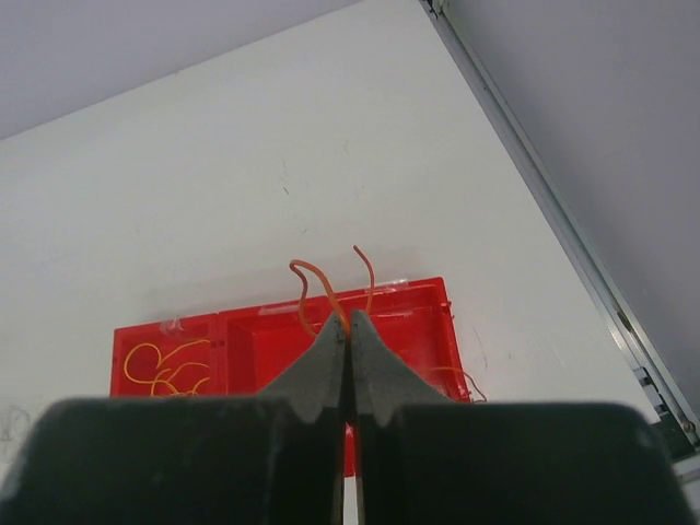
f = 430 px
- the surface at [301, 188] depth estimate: 23.0 in
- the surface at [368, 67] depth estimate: 25.2 in
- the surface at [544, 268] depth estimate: 19.8 in
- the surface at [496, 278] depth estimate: 20.0 in
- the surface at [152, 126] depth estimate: 26.0 in
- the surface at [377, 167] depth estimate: 22.8 in
